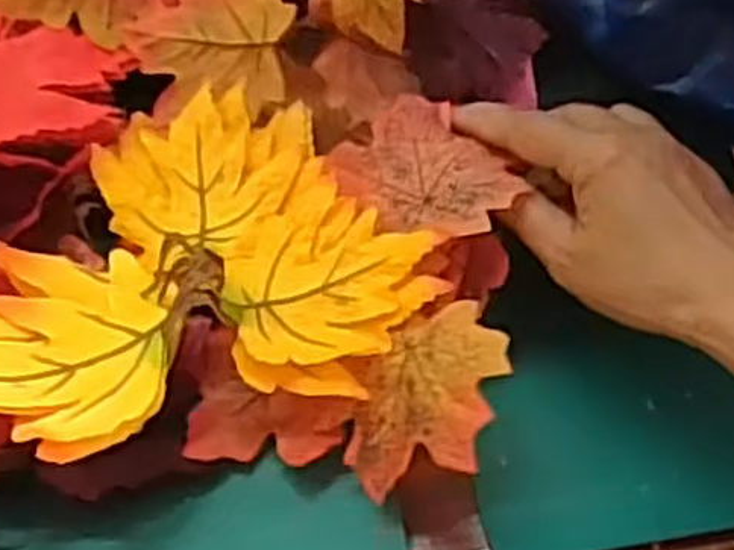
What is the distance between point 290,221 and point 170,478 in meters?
0.117

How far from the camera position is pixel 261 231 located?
1.506 feet

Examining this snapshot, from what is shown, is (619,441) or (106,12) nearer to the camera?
(619,441)

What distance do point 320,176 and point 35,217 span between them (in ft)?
0.416

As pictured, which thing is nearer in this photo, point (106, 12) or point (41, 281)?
point (41, 281)

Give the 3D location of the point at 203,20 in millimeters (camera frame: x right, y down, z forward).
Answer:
(-82, -128, 538)

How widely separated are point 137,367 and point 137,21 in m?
0.213

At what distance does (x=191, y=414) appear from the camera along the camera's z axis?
0.450 m

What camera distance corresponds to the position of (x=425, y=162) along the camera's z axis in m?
0.450

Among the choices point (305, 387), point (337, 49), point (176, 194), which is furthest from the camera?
point (337, 49)

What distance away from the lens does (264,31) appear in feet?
1.747

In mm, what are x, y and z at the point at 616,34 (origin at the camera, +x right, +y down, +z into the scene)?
(116, -112, 487)

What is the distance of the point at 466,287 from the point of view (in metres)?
0.447

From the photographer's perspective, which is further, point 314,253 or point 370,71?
point 370,71

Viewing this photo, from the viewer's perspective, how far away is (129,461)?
1.401 feet

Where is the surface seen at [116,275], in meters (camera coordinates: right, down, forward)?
(-0.107, 0.000, 0.462)

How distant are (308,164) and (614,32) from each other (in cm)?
15.5

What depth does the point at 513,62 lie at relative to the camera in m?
0.494

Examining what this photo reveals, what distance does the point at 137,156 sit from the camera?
49.3 cm

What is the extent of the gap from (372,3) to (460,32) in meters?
0.045

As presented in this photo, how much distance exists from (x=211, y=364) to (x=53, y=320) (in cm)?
6.7

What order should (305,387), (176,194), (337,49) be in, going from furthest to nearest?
1. (337,49)
2. (176,194)
3. (305,387)

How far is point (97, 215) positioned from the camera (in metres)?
0.481
